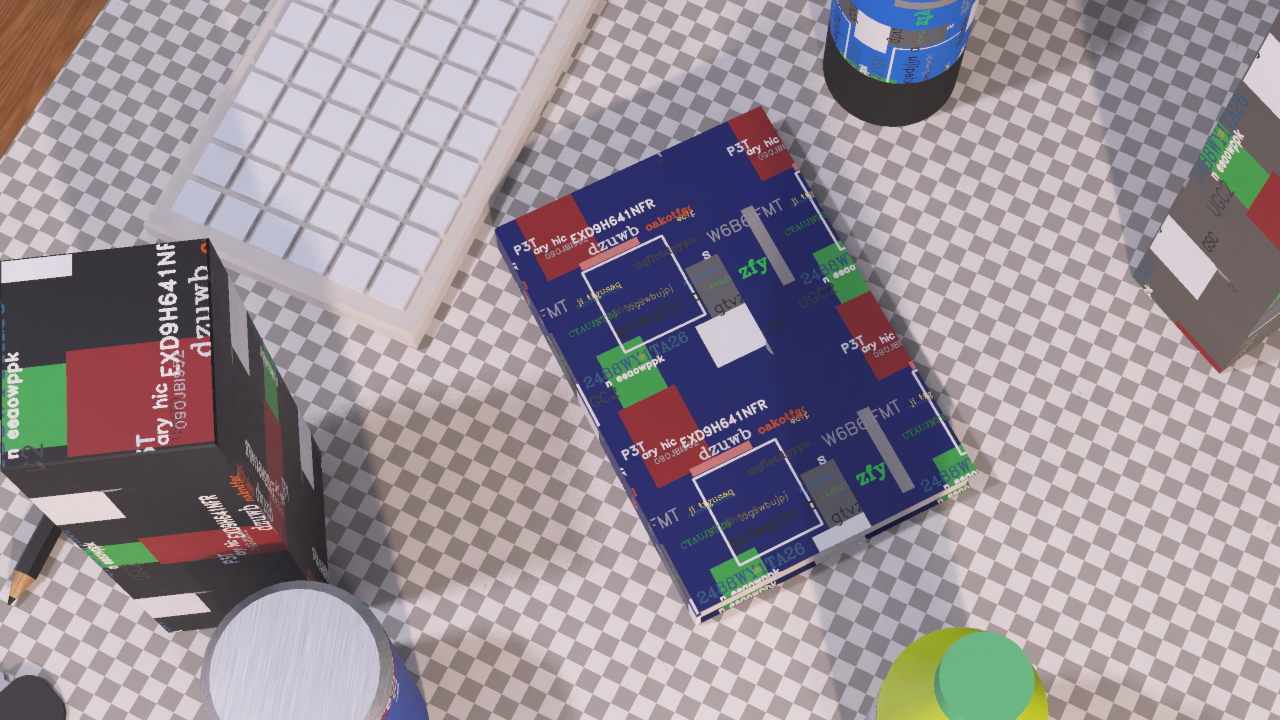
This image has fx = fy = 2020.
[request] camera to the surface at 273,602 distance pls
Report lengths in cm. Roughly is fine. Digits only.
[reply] 69
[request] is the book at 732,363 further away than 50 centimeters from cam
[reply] Yes.
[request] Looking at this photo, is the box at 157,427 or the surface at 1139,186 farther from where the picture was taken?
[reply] surface at 1139,186
